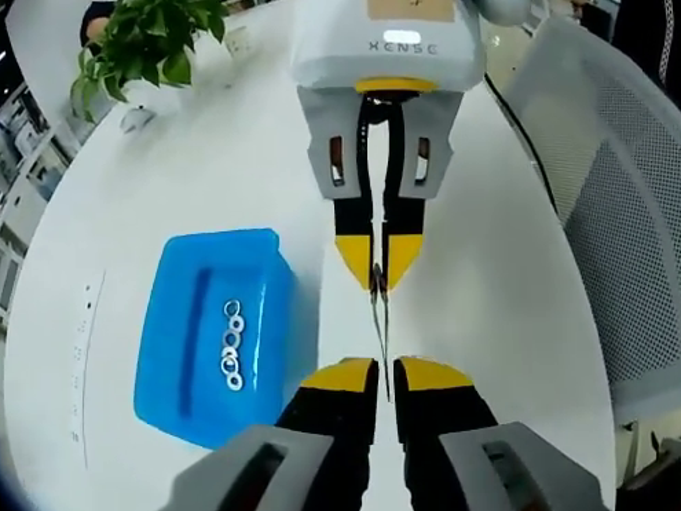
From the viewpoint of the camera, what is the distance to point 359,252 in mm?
174

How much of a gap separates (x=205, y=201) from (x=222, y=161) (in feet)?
0.233

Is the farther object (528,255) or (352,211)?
(528,255)

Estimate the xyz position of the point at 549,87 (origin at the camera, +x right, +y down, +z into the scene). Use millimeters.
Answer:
(254, -207, 246)

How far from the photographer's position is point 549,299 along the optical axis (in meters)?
0.195

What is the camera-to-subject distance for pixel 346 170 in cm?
15.0

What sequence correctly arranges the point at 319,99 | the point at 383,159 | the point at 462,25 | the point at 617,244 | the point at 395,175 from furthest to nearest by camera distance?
the point at 383,159 > the point at 617,244 > the point at 395,175 > the point at 319,99 > the point at 462,25

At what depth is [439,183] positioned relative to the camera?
0.495 ft

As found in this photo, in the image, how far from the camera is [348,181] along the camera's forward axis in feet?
0.501

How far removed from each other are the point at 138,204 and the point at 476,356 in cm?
48.5

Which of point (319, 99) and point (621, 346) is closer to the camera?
point (319, 99)

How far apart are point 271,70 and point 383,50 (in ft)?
1.873

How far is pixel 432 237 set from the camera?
0.250 m

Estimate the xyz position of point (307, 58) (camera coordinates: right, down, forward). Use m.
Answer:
(-0.011, -0.055, 0.069)

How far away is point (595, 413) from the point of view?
0.138 meters

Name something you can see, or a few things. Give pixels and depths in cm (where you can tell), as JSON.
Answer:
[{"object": "mesh chair", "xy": [655, 211]}, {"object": "tweezers", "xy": [384, 335], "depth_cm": 21.3}]

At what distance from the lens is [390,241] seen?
169 millimetres

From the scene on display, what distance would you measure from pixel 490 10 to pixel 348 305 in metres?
0.217
